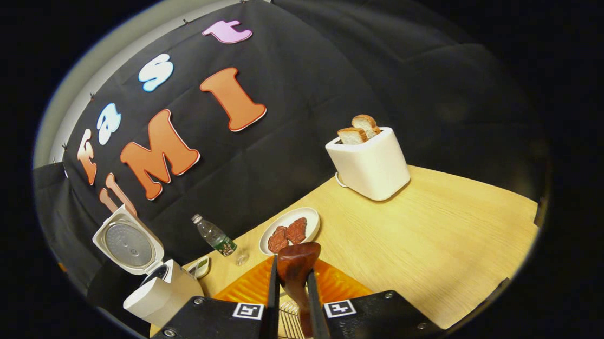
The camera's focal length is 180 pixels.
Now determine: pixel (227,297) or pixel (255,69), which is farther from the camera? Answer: Pixel (255,69).
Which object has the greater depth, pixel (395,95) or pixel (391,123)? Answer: Pixel (391,123).
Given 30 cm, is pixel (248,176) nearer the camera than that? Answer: No.
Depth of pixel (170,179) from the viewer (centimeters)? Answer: Roughly 58 cm.
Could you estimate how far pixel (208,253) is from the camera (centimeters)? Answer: Roughly 68 cm.
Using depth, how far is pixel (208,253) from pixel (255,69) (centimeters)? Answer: Roughly 100 cm.
